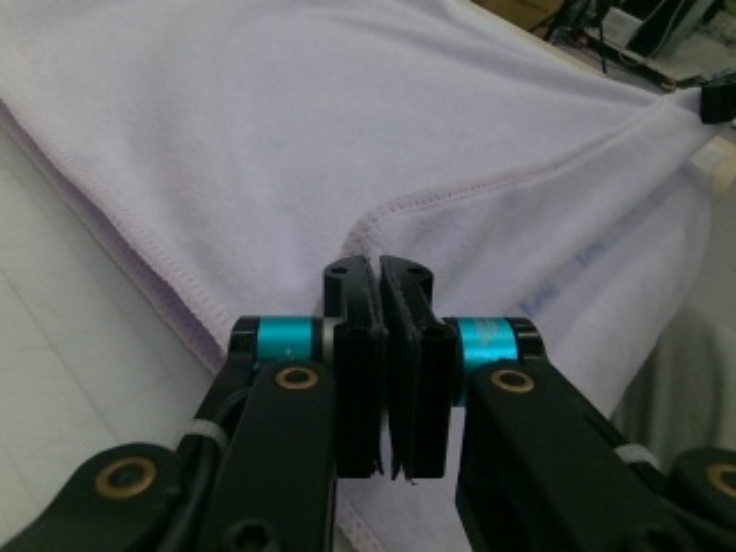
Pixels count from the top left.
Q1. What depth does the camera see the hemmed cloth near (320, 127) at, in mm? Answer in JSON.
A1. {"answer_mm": 220}

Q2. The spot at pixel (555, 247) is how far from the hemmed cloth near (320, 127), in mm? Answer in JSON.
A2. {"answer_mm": 110}

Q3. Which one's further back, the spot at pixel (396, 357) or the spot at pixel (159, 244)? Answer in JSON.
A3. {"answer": "spot at pixel (159, 244)"}

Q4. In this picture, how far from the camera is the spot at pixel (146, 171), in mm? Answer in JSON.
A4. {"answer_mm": 165}

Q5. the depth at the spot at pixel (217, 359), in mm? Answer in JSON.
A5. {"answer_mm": 129}

